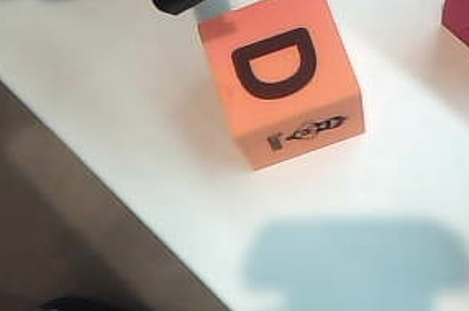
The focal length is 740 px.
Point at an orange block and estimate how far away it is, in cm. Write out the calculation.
Pixel: (284, 76)
Endpoints: (257, 2), (309, 149)
Size in the image = √((309 - 257)² + (149 - 2)²) = 156 px
Physical size ≈ 6.4 cm
Depth = focal length · physical size / size in the image = 740 · 6.4 / 156 = 30.4 cm
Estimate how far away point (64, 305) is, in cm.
103.6
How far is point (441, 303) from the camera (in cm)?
29.7
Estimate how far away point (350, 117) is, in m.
0.295
